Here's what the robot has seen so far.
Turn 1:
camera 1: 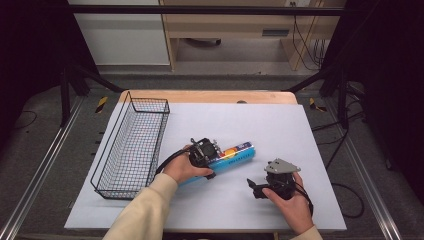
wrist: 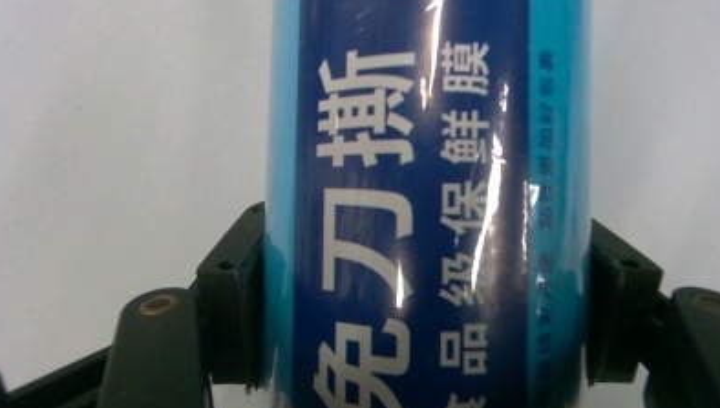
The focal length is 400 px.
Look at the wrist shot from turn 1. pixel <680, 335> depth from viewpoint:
0.056 m
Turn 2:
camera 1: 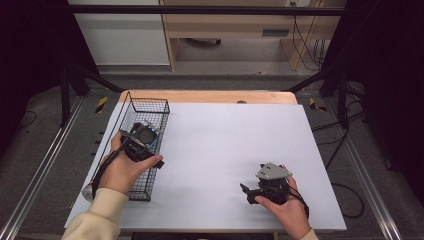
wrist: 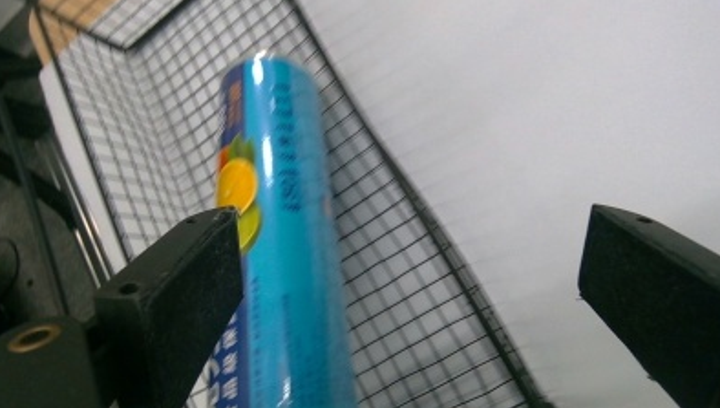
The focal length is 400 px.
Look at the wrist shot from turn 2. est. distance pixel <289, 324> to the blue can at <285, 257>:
0.027 m
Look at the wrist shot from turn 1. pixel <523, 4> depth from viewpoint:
0.054 m
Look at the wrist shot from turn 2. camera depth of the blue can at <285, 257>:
0.164 m
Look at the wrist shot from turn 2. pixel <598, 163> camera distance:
0.209 m
